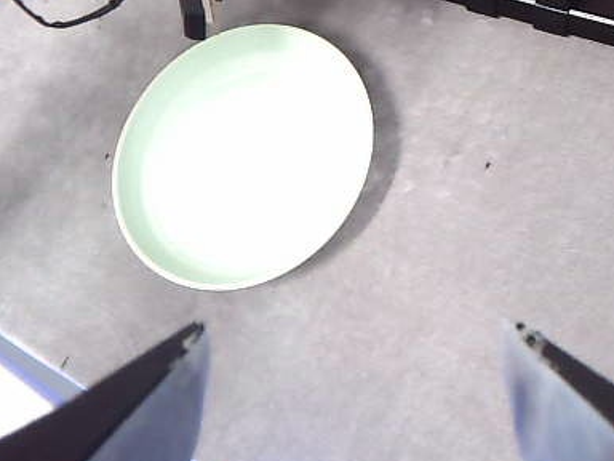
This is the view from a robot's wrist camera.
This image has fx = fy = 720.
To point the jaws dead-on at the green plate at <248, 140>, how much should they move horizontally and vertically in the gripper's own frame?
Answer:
It's 8.8 cm to the left and 7.7 cm down in the gripper's frame.
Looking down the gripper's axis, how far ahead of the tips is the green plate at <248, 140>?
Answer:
39.5 cm more.
